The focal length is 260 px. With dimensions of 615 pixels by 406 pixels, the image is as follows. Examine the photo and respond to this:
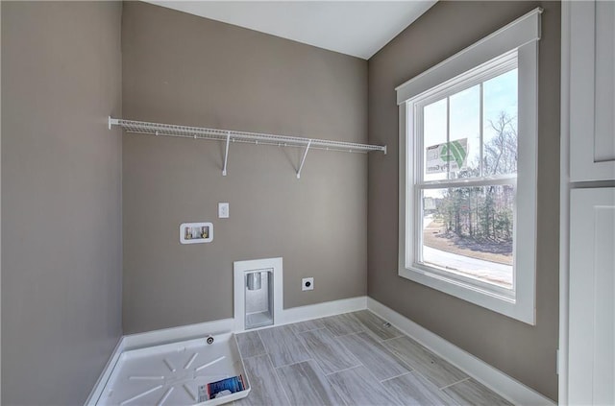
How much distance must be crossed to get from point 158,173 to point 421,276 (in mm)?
2152

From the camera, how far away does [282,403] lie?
1.44m

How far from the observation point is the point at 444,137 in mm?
1938

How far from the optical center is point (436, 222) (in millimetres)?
2027

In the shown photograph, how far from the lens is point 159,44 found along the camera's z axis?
1.98 metres

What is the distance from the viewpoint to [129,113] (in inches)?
74.6

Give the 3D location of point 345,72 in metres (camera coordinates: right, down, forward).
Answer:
(0.38, -1.31, 2.62)

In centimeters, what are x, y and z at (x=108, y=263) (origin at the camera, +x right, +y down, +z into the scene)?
(-122, 37, 160)

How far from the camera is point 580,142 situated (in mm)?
879

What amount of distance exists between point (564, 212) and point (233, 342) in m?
2.09

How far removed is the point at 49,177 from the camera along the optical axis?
97cm

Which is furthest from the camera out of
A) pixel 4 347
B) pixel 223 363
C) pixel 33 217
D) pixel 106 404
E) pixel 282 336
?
pixel 282 336

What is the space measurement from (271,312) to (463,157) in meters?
1.96

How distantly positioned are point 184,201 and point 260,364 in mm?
1305

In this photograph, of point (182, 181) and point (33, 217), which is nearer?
point (33, 217)

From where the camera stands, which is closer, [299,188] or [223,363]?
[223,363]

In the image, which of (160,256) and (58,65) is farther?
(160,256)

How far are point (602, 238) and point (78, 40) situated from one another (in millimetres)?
2178

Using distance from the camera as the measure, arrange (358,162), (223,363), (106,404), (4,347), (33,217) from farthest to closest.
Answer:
1. (358,162)
2. (223,363)
3. (106,404)
4. (33,217)
5. (4,347)

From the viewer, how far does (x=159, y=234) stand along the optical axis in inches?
77.3

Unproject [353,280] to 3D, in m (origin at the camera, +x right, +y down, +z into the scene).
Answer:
(0.46, 0.79, 2.65)

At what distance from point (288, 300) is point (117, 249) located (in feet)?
4.57

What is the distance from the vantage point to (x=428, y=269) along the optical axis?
2.05 m
